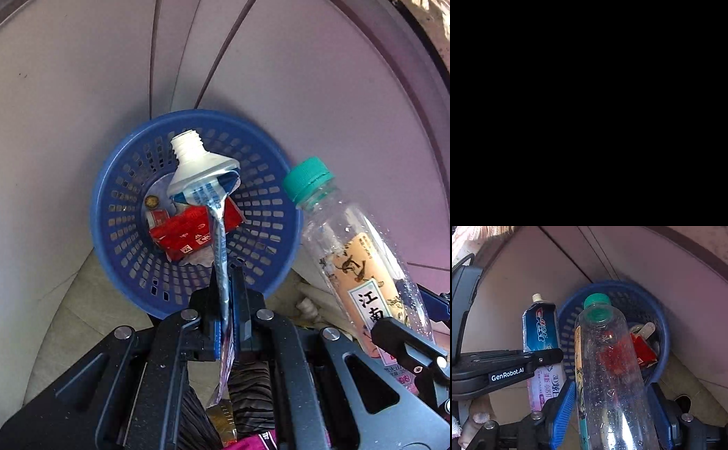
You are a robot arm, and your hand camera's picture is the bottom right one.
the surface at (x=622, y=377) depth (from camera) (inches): 4
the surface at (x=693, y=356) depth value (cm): 34
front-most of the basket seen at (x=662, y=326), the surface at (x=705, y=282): surface at (x=705, y=282)
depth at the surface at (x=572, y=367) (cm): 40
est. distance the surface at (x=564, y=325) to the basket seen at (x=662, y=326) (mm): 223
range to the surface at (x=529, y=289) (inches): 12
